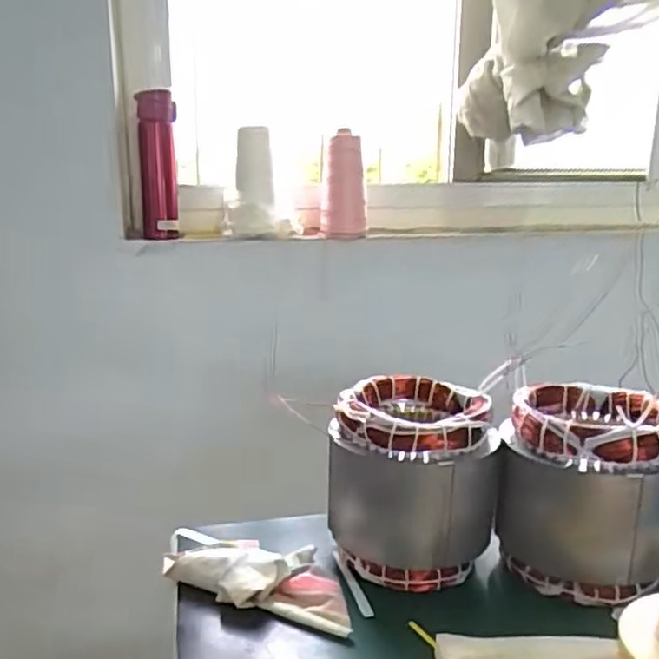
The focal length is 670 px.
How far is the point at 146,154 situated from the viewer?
3.139 ft

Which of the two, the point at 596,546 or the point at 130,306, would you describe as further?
the point at 130,306

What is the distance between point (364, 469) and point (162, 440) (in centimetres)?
65.8

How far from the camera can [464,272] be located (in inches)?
41.75

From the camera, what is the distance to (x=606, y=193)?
4.103 feet

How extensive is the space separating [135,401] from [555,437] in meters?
0.789

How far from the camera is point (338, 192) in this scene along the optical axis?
3.454ft

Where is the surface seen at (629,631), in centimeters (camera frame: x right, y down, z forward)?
(19.2, 19.3, 43.0)

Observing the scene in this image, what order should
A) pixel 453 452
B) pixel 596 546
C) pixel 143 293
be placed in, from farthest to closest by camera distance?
pixel 143 293
pixel 596 546
pixel 453 452

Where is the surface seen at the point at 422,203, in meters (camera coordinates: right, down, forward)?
(0.156, -0.212, 1.160)

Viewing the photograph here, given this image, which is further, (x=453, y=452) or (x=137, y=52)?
(x=137, y=52)

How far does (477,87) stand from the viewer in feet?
3.540

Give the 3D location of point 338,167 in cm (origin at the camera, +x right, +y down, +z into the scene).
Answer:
(1.2, -24.1, 101.8)

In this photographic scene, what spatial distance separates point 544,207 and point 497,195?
9.8cm

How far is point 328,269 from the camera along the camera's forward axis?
106.5 cm

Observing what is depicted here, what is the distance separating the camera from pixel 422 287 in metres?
1.089

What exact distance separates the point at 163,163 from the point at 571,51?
0.639 m

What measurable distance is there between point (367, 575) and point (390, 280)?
573 mm

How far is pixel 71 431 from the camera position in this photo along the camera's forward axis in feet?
3.782

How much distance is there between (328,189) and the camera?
105.2cm

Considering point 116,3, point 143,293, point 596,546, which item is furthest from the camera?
point 143,293

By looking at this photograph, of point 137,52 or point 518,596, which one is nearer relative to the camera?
point 518,596

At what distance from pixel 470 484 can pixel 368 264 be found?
556mm
